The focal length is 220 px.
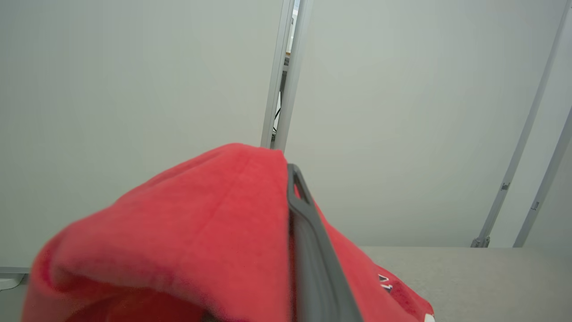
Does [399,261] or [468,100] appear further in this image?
[468,100]

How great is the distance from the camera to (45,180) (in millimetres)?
537

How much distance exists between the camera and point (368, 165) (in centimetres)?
76.7

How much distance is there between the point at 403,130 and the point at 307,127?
354 millimetres

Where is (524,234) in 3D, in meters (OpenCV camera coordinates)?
(0.946, 0.293, 0.801)

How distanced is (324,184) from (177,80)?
53.7cm

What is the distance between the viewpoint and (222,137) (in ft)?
2.048

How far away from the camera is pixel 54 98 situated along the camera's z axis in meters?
0.495

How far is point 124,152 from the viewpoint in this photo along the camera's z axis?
0.569 meters

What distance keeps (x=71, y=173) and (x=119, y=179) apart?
0.376 ft

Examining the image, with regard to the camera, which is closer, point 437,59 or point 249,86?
point 249,86

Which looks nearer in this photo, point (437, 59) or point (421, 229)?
point (437, 59)

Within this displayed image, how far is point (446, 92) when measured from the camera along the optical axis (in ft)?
2.445

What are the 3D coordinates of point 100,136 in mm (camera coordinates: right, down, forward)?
(-467, -60, 544)

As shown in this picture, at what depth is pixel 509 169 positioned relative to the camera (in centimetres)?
92.9

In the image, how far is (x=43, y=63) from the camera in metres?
0.470

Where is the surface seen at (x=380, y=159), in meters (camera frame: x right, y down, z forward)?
(0.343, -0.001, 0.771)

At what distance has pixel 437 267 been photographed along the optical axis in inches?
17.63

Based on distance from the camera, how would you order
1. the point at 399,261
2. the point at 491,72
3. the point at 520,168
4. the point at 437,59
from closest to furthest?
the point at 399,261, the point at 437,59, the point at 491,72, the point at 520,168

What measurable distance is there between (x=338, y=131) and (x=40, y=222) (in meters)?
0.886

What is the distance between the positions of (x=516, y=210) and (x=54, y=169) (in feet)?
5.202

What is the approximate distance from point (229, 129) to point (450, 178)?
0.894 meters

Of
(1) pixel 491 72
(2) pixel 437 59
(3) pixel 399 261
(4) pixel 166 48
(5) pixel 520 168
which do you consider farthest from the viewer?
(5) pixel 520 168
